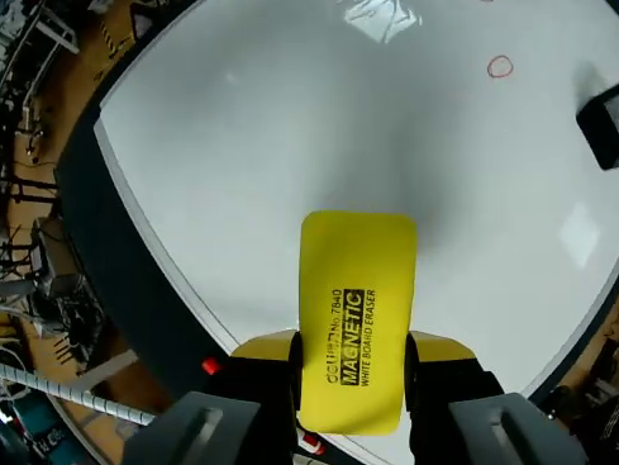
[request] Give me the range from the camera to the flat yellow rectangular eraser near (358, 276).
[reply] roughly 4 in
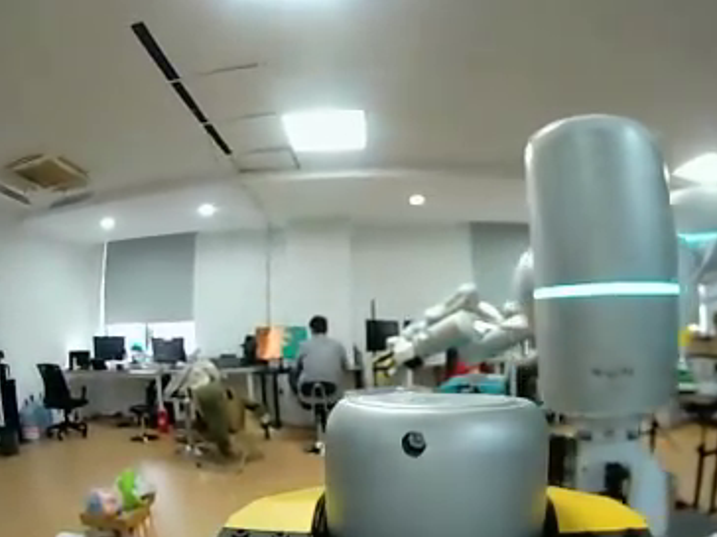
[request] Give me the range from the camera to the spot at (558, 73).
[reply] roughly 86 in
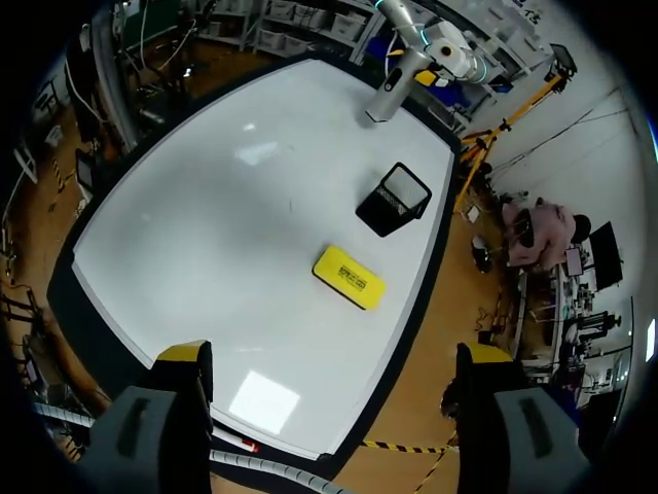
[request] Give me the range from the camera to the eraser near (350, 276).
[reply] roughly 12 in
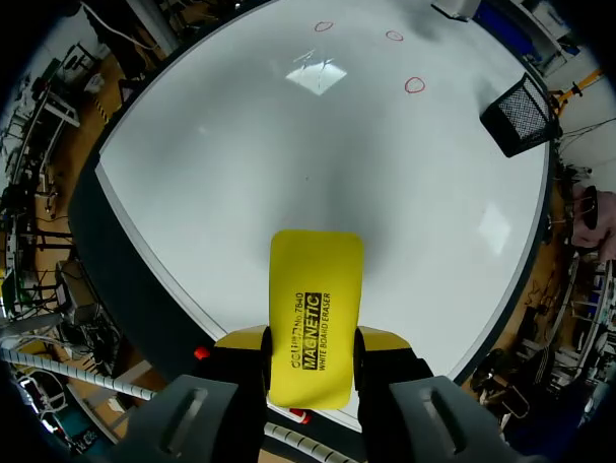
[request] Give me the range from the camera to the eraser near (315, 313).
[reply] roughly 4 in
